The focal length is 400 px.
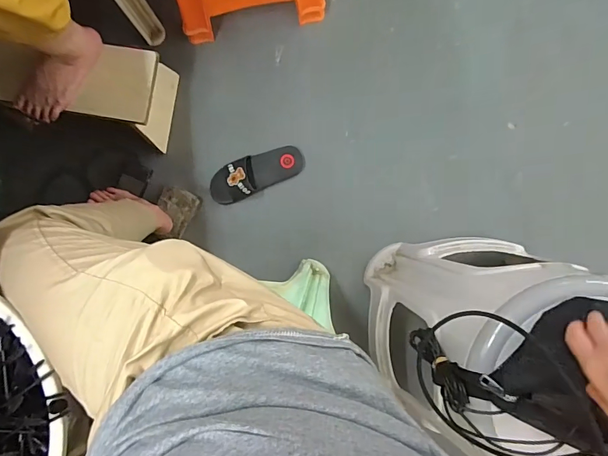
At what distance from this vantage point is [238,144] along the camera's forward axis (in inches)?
39.19

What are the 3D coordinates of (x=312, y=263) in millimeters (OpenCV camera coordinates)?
(16, 81, 907)

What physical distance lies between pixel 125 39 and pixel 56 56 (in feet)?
1.02

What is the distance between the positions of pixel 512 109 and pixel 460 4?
28.0cm

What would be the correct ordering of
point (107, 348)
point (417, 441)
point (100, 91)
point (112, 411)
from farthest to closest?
point (100, 91) → point (107, 348) → point (112, 411) → point (417, 441)

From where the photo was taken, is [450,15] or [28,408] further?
[450,15]

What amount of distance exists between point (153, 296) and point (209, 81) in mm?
781

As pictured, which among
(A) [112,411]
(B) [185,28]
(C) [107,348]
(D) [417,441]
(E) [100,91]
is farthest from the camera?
(B) [185,28]

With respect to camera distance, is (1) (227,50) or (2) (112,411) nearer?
(2) (112,411)

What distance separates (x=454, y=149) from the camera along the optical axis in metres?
1.01

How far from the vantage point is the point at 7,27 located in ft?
1.75

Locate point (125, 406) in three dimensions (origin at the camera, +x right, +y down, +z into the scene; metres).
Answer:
(-0.149, 0.148, 0.318)

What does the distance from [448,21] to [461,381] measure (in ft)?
2.84

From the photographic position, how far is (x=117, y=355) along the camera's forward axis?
0.35m

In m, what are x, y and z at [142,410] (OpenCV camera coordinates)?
(-0.127, 0.144, 0.302)

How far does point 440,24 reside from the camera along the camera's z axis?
40.36 inches

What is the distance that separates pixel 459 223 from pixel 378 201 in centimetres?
19.9

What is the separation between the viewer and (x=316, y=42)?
1.00 meters

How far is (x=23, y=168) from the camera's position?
90.2cm

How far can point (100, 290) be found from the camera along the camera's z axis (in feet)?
1.23

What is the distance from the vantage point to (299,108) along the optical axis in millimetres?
986

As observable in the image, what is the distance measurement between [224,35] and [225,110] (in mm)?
190

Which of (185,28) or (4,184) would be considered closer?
(4,184)
